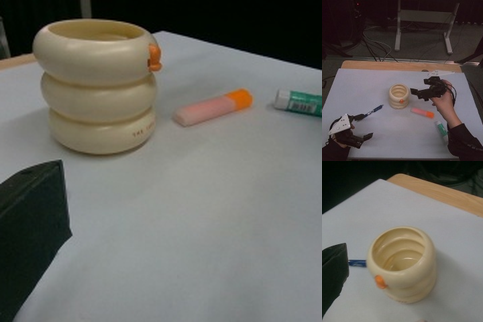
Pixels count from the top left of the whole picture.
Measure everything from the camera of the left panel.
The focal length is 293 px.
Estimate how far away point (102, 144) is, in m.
0.251
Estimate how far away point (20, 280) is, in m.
0.064
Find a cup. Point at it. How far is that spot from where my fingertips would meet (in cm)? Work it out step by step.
Where the fingertips would meet: pixel (207, 180), depth: about 11.4 cm
Cup: pixel (95, 83), depth: about 22.3 cm
Ahead = object depth - fingertip depth = 22.3 - 11.4 = 10.9 cm
Right of the fingertips: about -7.6 cm
Down from the fingertips: about -6.7 cm
Straight-line distance = sqrt(ahead^2 + right^2 + down^2) = sqrt(10.9^2 + (-7.6)^2 + (-6.7)^2) = 14.9 cm
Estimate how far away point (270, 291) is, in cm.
17.3
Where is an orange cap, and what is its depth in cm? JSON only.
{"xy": [239, 98], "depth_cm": 36.8}
